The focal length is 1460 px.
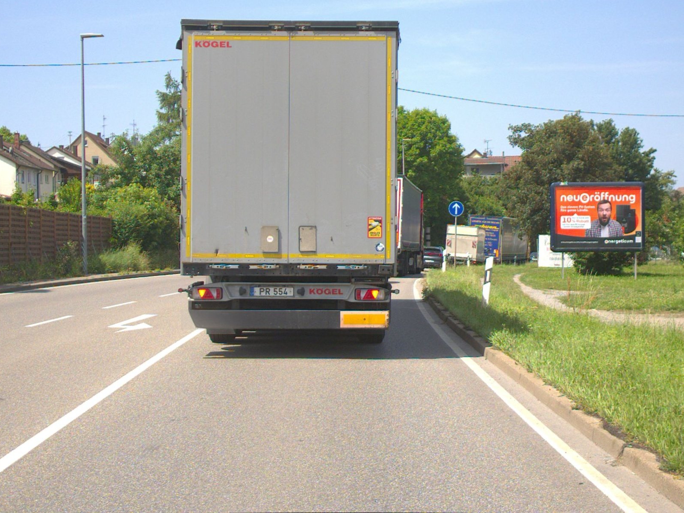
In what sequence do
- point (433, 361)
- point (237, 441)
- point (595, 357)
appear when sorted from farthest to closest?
point (433, 361)
point (595, 357)
point (237, 441)

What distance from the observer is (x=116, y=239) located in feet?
179

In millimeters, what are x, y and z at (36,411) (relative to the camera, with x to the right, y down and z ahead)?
(-2562, 1293, 12279)

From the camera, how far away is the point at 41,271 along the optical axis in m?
42.1

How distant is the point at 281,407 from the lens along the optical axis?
42.0 ft

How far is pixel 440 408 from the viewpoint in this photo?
12690mm

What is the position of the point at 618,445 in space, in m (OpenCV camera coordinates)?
(1.90, 1.29, 10.06)

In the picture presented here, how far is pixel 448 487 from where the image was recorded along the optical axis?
29.0 feet

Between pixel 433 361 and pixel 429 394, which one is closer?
pixel 429 394

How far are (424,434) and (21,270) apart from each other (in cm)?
3050

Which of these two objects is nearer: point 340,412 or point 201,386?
point 340,412

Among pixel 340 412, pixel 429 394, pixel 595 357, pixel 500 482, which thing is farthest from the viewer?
pixel 595 357

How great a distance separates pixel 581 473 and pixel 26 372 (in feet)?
26.5

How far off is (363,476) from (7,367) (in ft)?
26.7

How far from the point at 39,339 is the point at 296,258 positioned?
5094mm

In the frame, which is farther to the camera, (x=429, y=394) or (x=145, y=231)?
(x=145, y=231)

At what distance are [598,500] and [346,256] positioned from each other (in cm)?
875

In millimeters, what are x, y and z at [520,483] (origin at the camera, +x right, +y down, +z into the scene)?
(1092, 1373, 8942)

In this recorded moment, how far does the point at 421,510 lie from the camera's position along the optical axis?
8225 millimetres

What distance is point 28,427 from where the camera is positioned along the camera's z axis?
11.4 m

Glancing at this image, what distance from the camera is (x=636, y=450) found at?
9.58m

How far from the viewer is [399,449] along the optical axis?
410 inches

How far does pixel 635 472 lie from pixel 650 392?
2655mm
